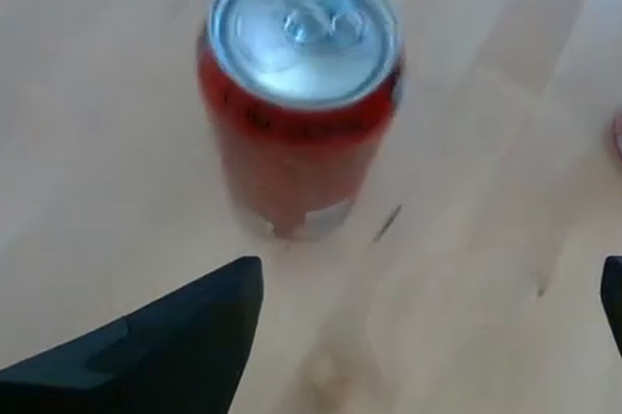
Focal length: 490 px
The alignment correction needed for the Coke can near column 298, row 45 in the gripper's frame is 33 millimetres to the left and 47 millimetres up.
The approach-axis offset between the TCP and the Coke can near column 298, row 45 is 44 millimetres.
